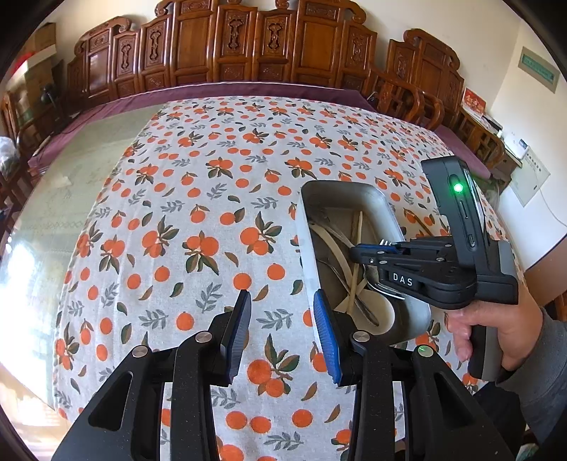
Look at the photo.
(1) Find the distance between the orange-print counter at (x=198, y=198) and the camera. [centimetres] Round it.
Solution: 31 cm
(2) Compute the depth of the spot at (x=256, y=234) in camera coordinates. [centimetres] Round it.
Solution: 28 cm
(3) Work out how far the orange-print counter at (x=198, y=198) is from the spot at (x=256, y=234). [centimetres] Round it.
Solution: 11 cm
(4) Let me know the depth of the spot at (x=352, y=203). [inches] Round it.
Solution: 12 in
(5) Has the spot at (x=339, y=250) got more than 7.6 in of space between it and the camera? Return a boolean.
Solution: True
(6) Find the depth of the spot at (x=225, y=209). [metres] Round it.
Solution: 0.30 m
